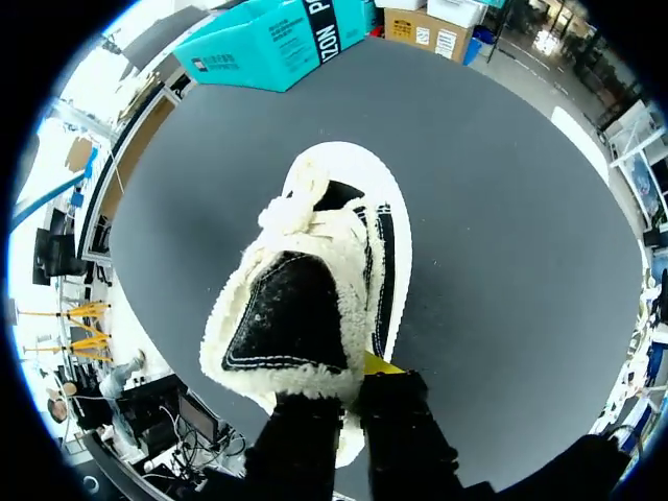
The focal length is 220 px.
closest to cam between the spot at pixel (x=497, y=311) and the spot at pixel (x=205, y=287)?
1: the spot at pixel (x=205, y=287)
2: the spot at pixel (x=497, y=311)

2

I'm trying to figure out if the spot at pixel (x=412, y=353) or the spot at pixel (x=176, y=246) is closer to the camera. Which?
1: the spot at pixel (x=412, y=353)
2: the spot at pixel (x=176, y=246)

1

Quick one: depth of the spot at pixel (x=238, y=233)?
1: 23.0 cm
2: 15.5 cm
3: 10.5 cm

1

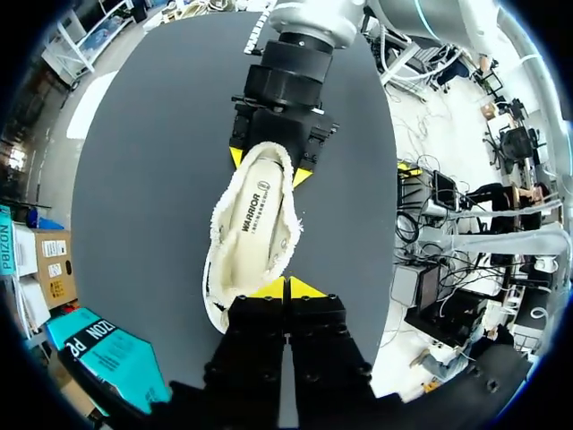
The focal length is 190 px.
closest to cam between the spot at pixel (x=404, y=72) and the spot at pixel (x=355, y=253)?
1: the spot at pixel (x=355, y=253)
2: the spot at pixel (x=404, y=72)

1

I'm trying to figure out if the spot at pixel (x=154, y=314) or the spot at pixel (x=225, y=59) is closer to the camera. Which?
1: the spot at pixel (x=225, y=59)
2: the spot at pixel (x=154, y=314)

2

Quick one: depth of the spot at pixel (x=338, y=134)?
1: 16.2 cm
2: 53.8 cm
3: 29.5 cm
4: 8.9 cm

3

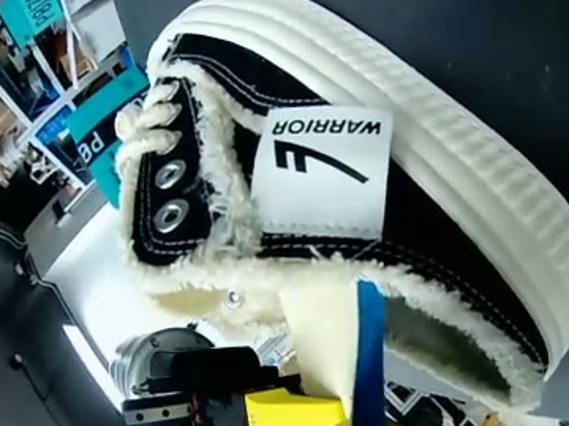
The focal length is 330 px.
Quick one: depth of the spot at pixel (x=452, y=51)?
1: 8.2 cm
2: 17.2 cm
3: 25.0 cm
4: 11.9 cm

1

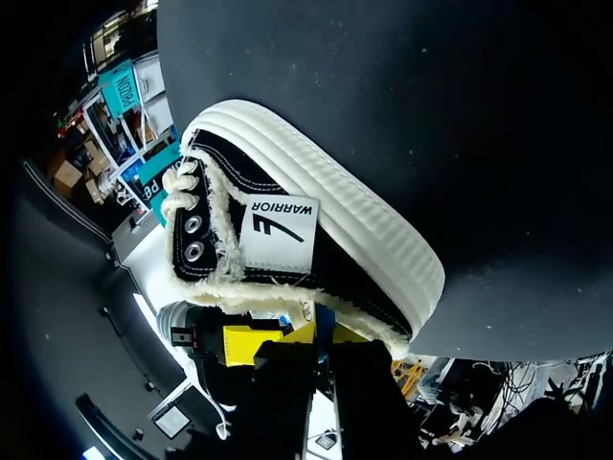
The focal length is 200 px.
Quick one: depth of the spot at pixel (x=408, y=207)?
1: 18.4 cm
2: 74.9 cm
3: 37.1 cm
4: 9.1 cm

4

